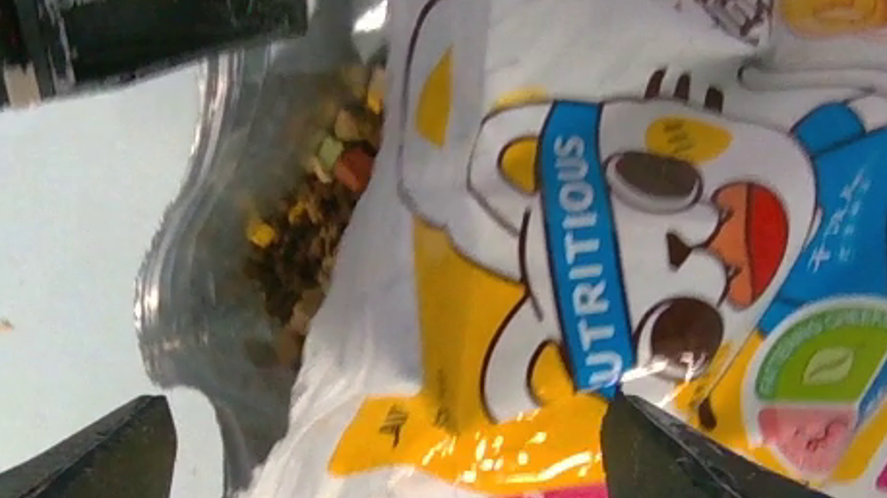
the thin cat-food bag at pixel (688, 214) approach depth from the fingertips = 81mm
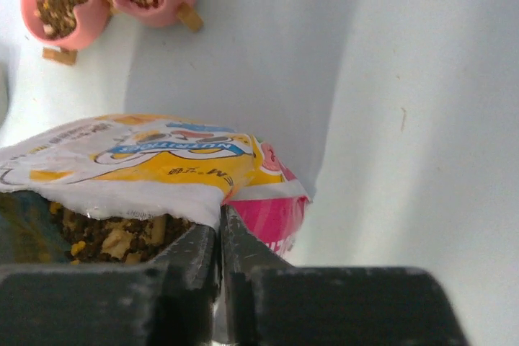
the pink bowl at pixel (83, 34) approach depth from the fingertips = 354mm
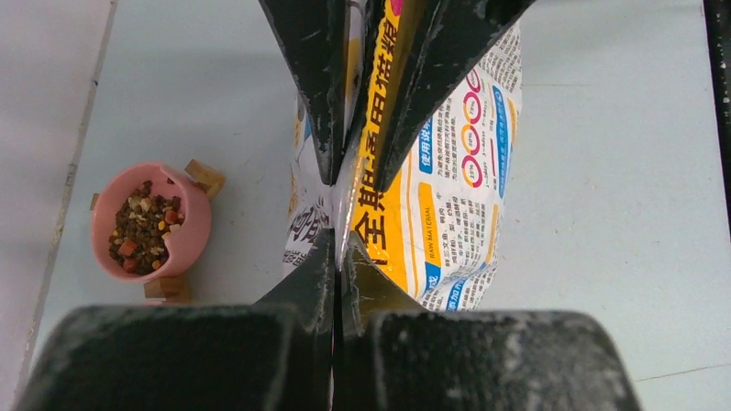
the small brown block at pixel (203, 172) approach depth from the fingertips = 206mm
